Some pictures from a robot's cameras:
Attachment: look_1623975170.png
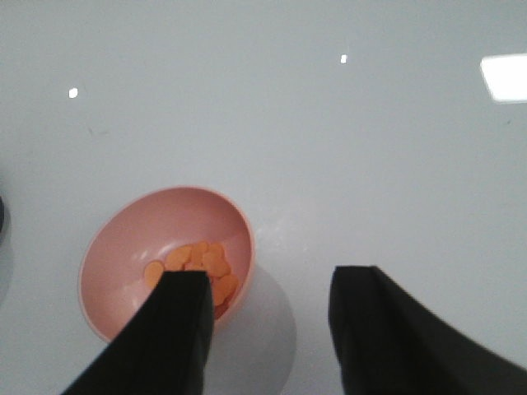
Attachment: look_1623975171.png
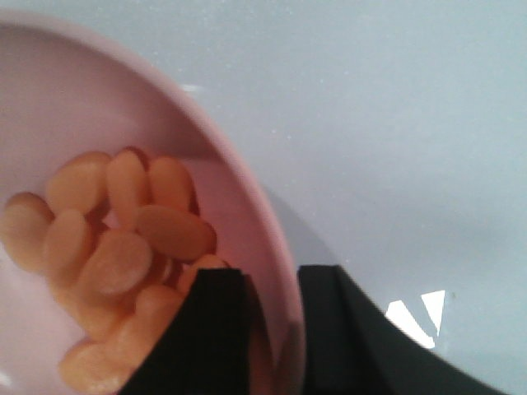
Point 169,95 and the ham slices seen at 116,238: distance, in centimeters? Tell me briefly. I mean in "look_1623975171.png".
Somewhere around 5.4 cm.

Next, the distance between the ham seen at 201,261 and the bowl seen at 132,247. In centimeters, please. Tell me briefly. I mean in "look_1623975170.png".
Best guess: 6.2 cm.

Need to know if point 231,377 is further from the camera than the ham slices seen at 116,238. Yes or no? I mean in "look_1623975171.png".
no

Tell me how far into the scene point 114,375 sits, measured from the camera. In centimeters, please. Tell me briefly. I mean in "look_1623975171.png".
Depth: 14.0 cm.

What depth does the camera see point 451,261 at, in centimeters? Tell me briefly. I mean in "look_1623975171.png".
Roughly 14.3 cm from the viewpoint.

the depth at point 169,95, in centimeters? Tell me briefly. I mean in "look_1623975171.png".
Around 14.7 cm.

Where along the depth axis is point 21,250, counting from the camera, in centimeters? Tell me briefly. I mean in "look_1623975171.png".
Roughly 14.6 cm from the viewpoint.

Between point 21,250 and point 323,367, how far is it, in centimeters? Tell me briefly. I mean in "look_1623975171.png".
Around 11.9 cm.

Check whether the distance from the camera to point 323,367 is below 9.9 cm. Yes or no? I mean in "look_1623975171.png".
yes

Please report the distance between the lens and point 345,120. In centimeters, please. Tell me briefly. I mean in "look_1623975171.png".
Maybe 14.3 cm.

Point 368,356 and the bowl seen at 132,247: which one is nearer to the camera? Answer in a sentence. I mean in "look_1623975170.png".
That would be point 368,356.

